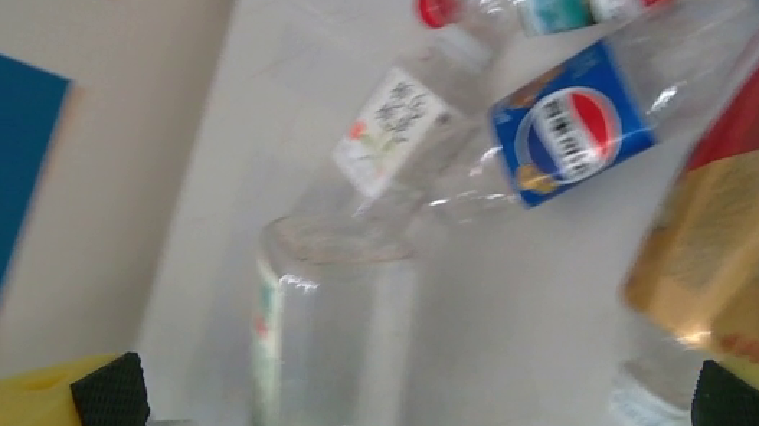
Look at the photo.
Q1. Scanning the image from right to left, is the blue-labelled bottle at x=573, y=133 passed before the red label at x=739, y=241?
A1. No

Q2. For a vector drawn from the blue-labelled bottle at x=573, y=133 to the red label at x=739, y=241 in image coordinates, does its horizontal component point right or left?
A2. Right

